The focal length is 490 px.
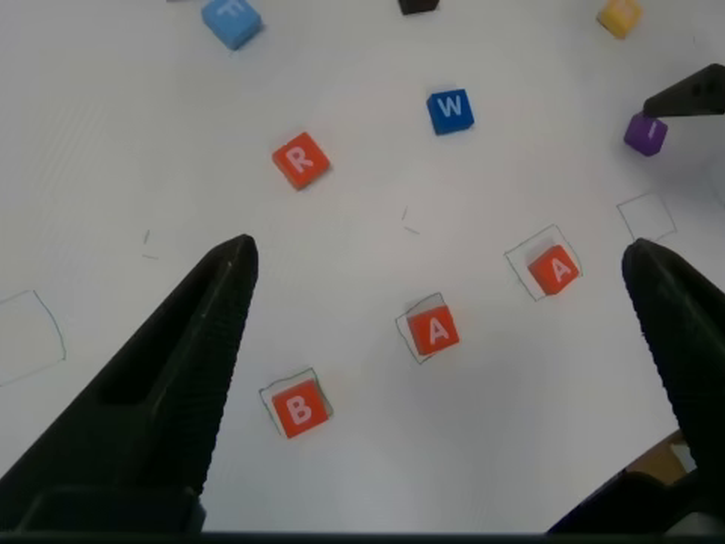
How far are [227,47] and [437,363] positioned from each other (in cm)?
28.3

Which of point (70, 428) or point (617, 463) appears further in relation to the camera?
point (617, 463)

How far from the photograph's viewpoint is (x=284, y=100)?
0.371 m

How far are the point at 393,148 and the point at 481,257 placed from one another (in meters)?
0.111

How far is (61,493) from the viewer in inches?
2.64

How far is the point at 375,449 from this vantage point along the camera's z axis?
35.3cm

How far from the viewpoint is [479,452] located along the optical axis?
368mm

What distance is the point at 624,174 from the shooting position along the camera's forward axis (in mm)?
425

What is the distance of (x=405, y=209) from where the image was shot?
0.379 meters

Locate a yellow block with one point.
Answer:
(620, 18)

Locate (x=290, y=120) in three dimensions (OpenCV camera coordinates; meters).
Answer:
(-0.053, -0.114, 0.370)

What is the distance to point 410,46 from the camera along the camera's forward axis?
1.301 ft

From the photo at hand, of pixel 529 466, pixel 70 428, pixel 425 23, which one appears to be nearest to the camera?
pixel 70 428

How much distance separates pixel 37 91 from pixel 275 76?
0.516ft

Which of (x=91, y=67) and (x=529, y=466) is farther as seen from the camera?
(x=529, y=466)

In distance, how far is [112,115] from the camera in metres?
0.346

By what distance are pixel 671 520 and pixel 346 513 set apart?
28.4cm

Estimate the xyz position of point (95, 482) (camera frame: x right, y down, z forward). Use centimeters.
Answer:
(-3.6, 2.9, 6.9)
